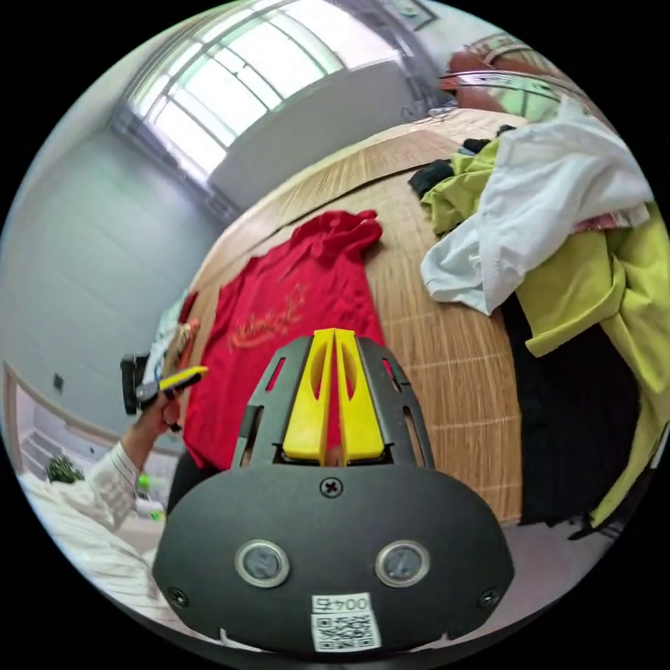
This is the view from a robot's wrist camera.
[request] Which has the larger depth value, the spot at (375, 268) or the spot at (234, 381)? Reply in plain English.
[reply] The spot at (234, 381) is the farther one.
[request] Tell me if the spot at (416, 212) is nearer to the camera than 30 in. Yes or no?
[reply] yes
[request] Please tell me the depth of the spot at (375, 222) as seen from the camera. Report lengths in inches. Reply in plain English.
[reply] It's 13.8 in away.
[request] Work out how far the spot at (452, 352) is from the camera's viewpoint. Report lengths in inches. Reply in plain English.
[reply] Depth: 8.5 in.
